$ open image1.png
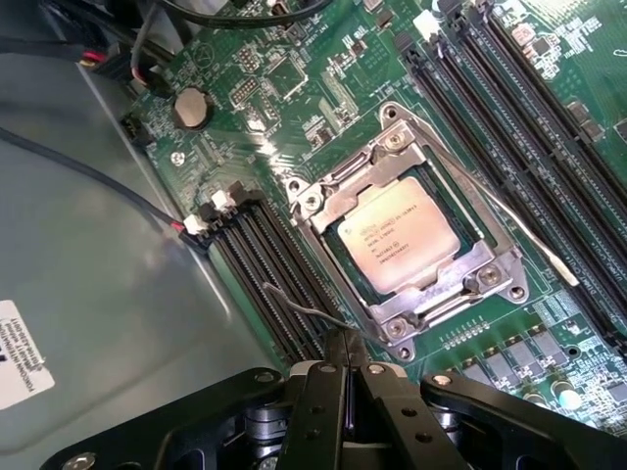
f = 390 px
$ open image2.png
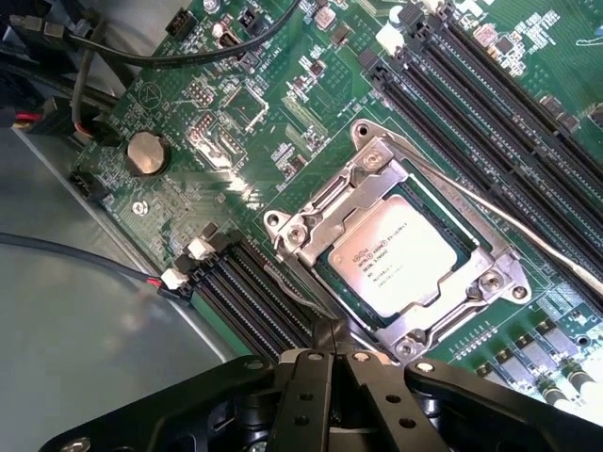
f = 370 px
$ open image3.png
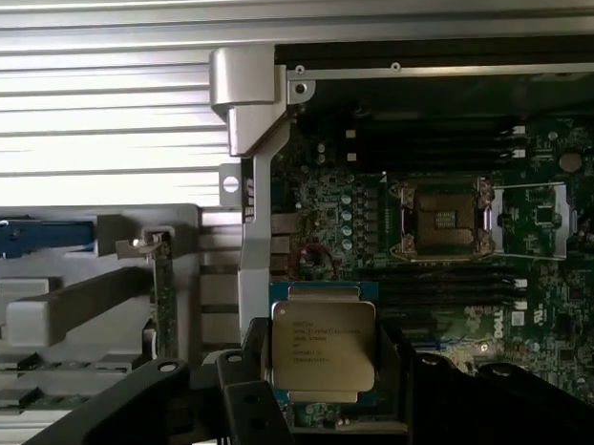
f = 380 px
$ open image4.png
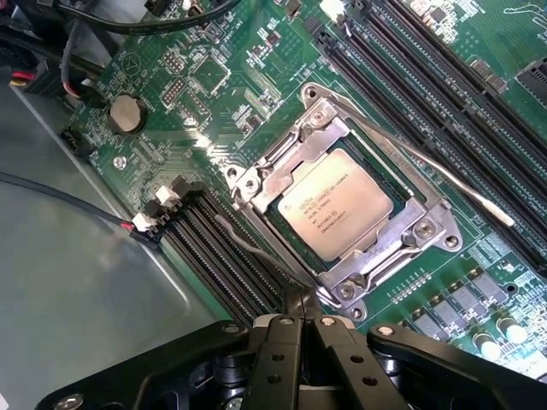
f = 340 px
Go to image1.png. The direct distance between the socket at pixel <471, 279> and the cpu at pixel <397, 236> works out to 36 millimetres.
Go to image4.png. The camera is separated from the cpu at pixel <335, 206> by 156 millimetres.
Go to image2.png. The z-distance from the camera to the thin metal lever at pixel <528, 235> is 145 millimetres.
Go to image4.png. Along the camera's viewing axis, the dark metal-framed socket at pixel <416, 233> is 149 millimetres out.
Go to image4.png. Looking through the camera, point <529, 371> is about 149 millimetres away.
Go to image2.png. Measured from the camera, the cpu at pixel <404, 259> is 155 millimetres away.
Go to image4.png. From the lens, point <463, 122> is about 141 millimetres away.
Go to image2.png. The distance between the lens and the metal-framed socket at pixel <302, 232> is 164 millimetres.
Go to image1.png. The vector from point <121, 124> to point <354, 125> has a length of 129 millimetres.
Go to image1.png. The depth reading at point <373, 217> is 171 millimetres.
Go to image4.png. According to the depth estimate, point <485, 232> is 147 millimetres from the camera.
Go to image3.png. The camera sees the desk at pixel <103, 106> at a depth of 368 millimetres.
